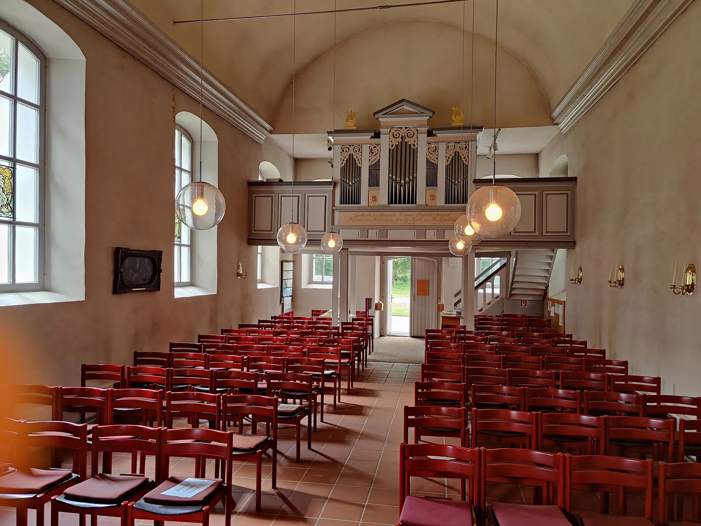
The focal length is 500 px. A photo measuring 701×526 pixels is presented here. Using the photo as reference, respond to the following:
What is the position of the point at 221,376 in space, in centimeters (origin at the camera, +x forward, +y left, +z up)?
(555, 143, -126)

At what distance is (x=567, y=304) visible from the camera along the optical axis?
11383 mm

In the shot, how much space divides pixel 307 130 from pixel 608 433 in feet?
35.4

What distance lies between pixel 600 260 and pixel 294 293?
997 centimetres

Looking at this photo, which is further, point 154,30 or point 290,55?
point 290,55

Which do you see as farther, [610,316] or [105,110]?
[610,316]

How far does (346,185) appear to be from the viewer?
1196 centimetres

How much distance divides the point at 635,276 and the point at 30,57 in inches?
353

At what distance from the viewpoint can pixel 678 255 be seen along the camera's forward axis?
20.3ft

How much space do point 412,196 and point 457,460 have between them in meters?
7.80

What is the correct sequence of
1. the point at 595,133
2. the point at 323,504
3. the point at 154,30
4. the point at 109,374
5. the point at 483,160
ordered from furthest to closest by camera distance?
the point at 483,160 > the point at 595,133 > the point at 154,30 > the point at 109,374 > the point at 323,504

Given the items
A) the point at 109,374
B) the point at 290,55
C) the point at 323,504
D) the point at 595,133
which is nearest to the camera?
the point at 323,504

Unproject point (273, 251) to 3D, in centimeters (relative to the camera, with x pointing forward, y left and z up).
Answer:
(1462, 223, 33)

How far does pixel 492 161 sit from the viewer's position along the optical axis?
51.3 feet

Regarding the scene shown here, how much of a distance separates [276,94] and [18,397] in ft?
32.5

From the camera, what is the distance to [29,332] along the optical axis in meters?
5.70

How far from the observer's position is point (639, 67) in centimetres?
746

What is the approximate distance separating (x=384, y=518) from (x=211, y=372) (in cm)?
235

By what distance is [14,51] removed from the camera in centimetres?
627

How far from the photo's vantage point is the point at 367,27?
1253 cm

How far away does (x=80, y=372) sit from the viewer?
645 cm

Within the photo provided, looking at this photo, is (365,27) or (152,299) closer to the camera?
(152,299)

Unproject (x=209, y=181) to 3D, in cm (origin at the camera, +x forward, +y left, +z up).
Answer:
(1054, 296, 171)
